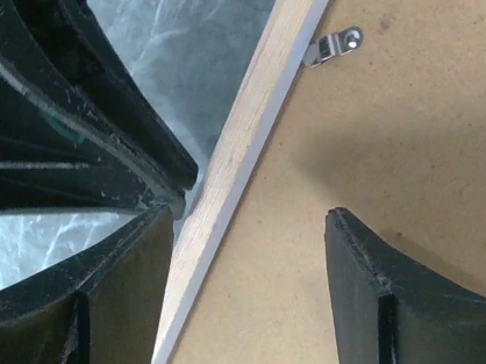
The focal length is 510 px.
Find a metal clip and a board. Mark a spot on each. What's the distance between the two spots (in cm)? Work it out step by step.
Metal clip: pixel (340, 42), depth ≈ 16.4 cm
Board: pixel (288, 42), depth ≈ 16.8 cm
Gap in the image plane ≈ 1.6 cm
Depth gap = 16.8 - 16.4 = 0.4 cm
Straight-line distance = √(gap in the image plane² + depth gap²) = √(1.6² + 0.4²) = 1.6 cm
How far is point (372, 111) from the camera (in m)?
0.158
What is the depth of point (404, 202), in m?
0.151
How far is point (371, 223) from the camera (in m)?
0.158
